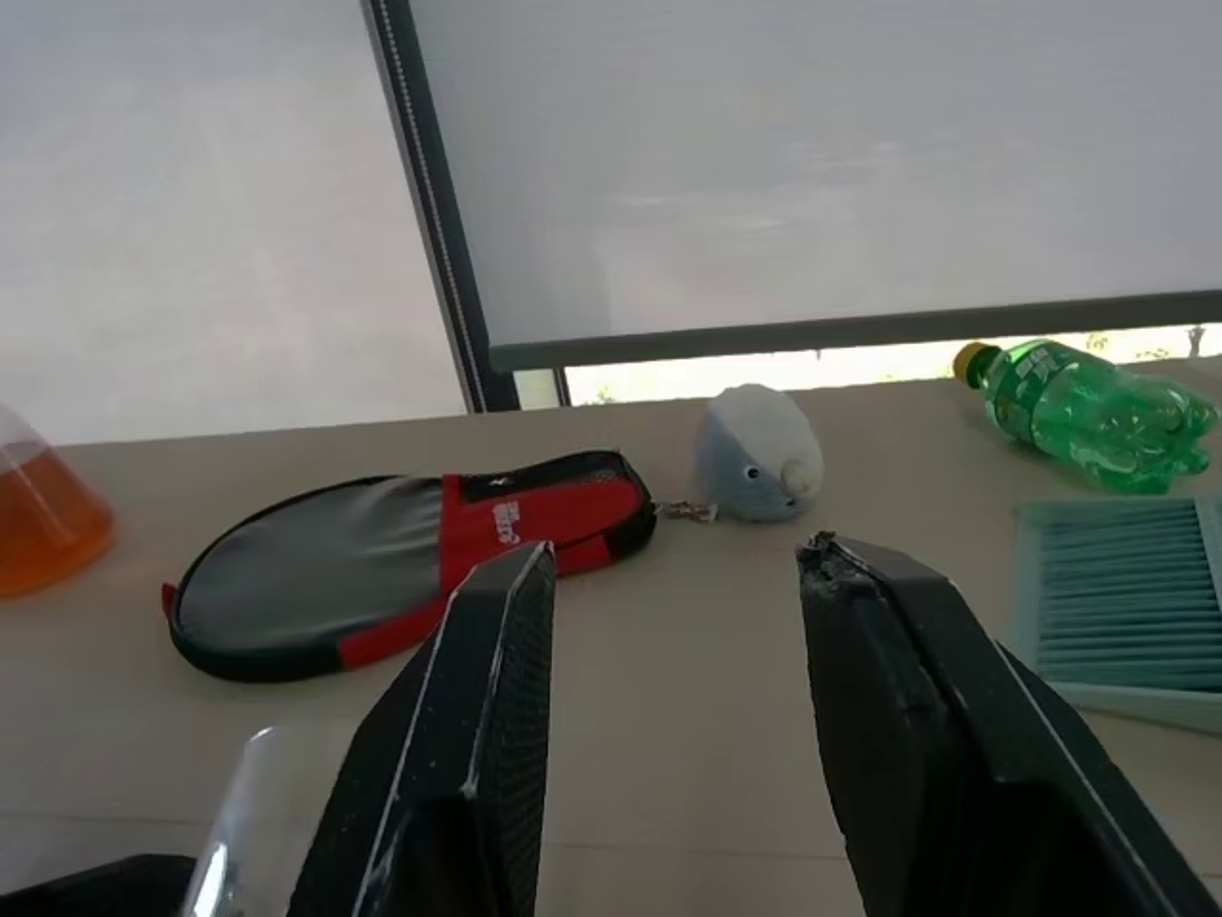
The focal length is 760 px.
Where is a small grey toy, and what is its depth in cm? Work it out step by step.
Location: (758, 451)
Endpoints: (758, 384), (758, 522)
Span in pixels = 522 - 384 = 138 px
Real span ~ 7.9 cm
Depth = focal length * real span / span in pixels = 760 * 7.9 / 138 = 43.5 cm
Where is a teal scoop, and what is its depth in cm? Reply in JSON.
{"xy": [1125, 612], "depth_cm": 31.1}
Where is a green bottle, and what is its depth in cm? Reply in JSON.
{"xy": [1089, 407], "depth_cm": 40.5}
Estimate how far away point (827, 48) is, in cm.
60.6
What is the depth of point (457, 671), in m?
0.07
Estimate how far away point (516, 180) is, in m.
0.72
